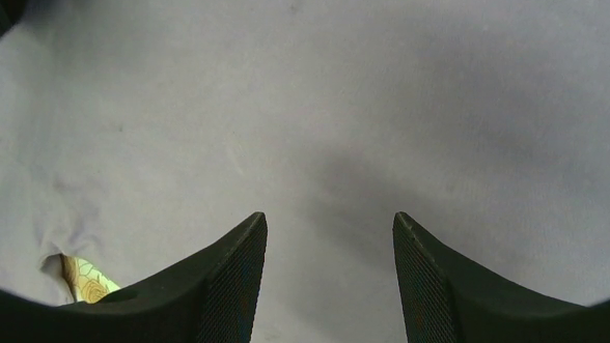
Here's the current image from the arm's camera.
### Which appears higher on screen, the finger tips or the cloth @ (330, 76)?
The cloth @ (330, 76).

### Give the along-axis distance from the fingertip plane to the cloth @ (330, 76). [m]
~0.066 m.

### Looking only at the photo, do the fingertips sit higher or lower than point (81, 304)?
Higher.

